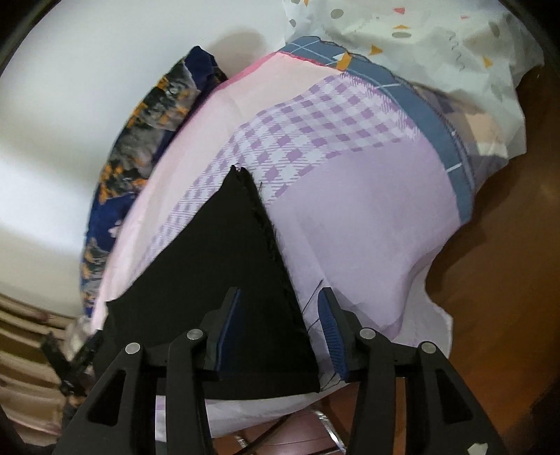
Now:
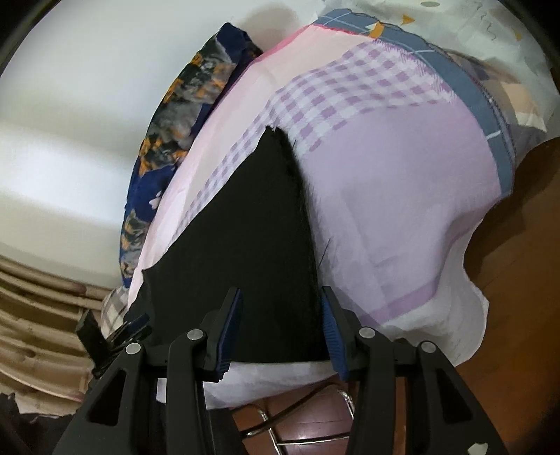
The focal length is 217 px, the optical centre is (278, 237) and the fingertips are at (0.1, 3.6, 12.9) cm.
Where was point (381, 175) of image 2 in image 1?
[347, 223]
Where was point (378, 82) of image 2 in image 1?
[343, 120]
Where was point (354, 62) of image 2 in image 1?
[320, 97]
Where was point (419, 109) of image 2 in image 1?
[383, 149]
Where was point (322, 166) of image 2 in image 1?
[288, 214]
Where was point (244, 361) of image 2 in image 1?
[226, 398]
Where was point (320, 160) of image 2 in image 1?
[286, 207]
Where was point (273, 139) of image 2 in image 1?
[238, 180]
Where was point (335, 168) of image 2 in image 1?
[301, 216]
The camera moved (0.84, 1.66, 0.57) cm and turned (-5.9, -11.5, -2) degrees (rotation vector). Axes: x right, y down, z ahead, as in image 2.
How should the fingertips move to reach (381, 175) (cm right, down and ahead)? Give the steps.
Match in image 1: (347, 223)
Lens distortion: too large to triangulate
Estimated depth: about 11.1 cm
Right of the camera: about 5.9 cm
Down from the camera: about -3.6 cm
Offset = (right, down, depth) - fingertips = (5.9, -3.6, 11.1) - (0.1, 3.6, 12.9) = (5.8, -7.2, -1.8) cm
Would the fingertips close on that exact spot? no
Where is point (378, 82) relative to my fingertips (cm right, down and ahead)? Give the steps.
Match in image 1: (343, 120)
Lens distortion: too large to triangulate
Estimated depth: about 14.8 cm
Right of the camera: about 9.3 cm
Down from the camera: about -14.5 cm
Offset = (right, down, depth) - fingertips = (9.3, -14.5, 14.8) - (0.1, 3.6, 12.9) = (9.2, -18.1, 1.9) cm
Would the fingertips close on that exact spot? no
